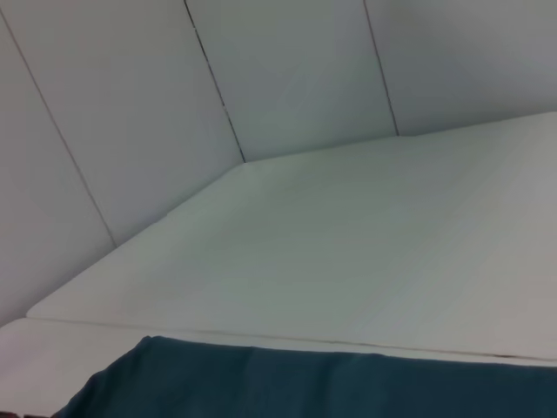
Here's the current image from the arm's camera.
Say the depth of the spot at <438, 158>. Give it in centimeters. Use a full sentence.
Looking through the camera, the spot at <438, 158> is about 83.6 centimeters away.

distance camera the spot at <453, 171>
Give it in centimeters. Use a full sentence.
Seen from the camera, the spot at <453, 171> lies at a depth of 75.5 centimeters.

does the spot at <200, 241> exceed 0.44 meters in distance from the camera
Yes.

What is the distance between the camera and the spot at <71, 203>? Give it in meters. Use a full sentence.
The camera is separated from the spot at <71, 203> by 0.922 meters.

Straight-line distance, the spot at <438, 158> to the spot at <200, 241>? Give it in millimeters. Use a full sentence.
The distance from the spot at <438, 158> to the spot at <200, 241> is 403 millimeters.

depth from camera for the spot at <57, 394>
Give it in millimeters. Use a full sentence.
In this image, the depth of the spot at <57, 394> is roughly 551 millimeters.

